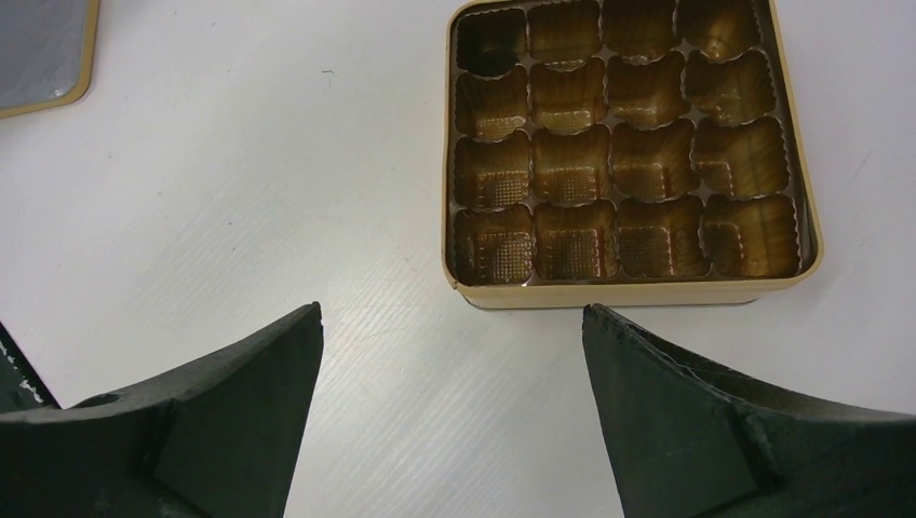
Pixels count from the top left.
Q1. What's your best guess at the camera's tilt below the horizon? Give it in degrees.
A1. around 72°

